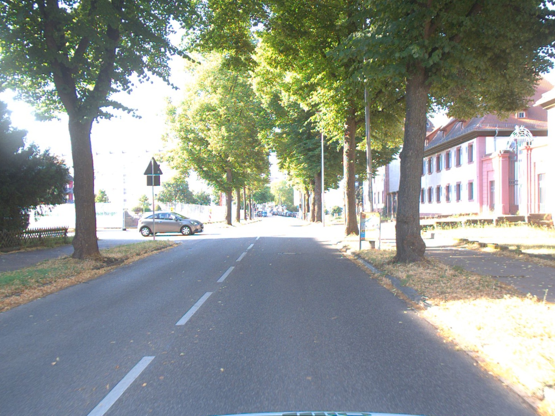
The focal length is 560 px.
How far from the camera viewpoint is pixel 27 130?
23.5 metres

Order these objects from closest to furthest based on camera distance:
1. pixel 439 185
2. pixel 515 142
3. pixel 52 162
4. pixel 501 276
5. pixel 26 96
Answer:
pixel 501 276
pixel 26 96
pixel 52 162
pixel 515 142
pixel 439 185

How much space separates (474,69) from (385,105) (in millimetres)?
10479

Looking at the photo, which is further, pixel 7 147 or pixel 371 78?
pixel 7 147

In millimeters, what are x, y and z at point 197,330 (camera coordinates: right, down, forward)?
(-996, 1459, 7029)

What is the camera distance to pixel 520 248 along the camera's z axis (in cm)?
1750

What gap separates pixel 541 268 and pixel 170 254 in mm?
11997

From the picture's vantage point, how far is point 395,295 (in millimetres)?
9577

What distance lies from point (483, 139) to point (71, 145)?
35.7 meters

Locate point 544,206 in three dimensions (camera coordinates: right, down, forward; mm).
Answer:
(16448, -66, 34016)

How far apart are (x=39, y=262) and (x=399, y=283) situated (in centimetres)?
1019

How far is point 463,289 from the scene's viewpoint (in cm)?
925

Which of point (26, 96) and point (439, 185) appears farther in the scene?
point (439, 185)

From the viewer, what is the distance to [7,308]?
9.41m

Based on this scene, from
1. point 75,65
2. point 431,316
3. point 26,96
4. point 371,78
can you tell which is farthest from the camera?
point 26,96

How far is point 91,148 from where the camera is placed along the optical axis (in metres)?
15.6

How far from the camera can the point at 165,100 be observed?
5028 centimetres

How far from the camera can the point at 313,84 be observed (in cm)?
2598

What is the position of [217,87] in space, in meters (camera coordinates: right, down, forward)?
(-5.63, -10.75, 52.57)

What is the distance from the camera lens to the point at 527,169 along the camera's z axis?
35.1 metres

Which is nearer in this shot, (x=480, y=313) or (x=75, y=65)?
(x=480, y=313)

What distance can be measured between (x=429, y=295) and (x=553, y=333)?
2.93 m

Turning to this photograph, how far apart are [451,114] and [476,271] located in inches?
358
